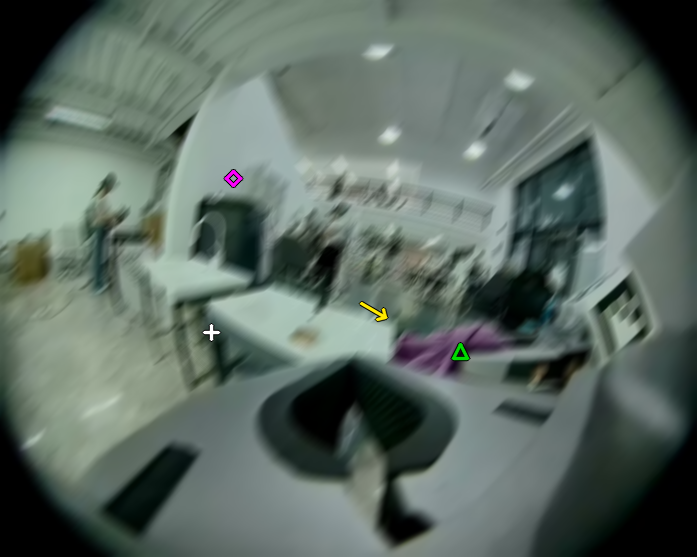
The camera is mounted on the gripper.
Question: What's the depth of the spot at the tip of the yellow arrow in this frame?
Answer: 2.09 metres

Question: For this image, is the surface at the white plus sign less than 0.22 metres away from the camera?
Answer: no

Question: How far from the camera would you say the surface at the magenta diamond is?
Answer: 1.91 metres

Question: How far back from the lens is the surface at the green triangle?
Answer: 0.13 metres

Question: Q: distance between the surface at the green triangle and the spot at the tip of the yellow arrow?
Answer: 2.05 metres

